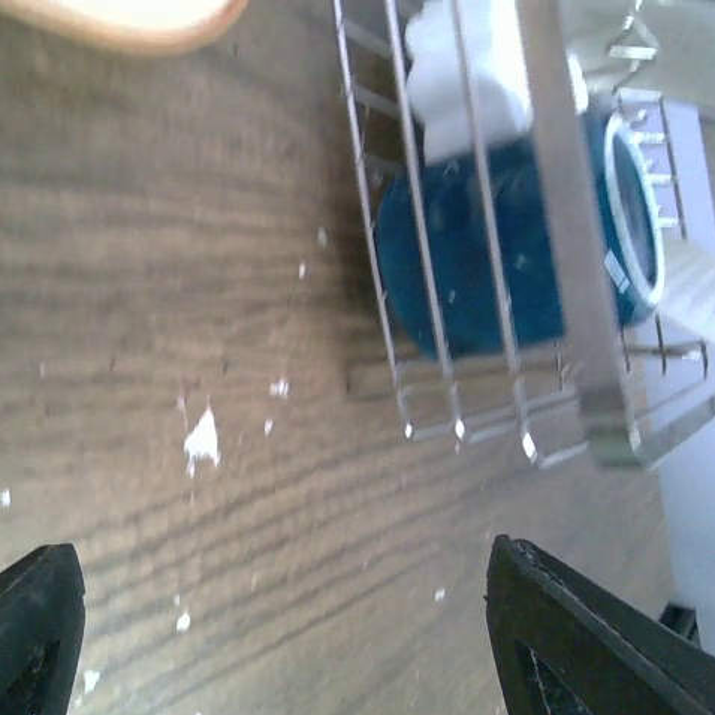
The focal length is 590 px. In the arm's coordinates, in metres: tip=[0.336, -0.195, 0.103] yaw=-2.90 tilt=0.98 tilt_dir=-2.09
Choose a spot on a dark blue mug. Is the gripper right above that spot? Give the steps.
Dark blue mug: pixel (449, 183)
Going straight down, the gripper lands at: (41, 544)
Offset right in the picture ≈ 0.123 m
Offset up in the picture ≈ 0.130 m
Picture right, in the arm's axes = (cos(yaw), sin(yaw)) = (cos(-2.90), sin(-2.90)) = (-0.971, -0.239)
Picture up, in the arm's axes = (-sin(yaw), cos(yaw)) = (0.239, -0.971)
Move = offset right · picture right + offset up · picture up = 0.123 · (-0.971, -0.239) + 0.130 · (0.239, -0.971) = (-0.088, -0.156) m
New position = tip + move = (0.336, -0.195) + (-0.088, -0.156) = (0.248, -0.351) m
Length of the move = √((-0.088)² + (-0.156)²) = 0.179 m
Lined up (within 0.02 m)? 0.179 ≥ 0.02, so no
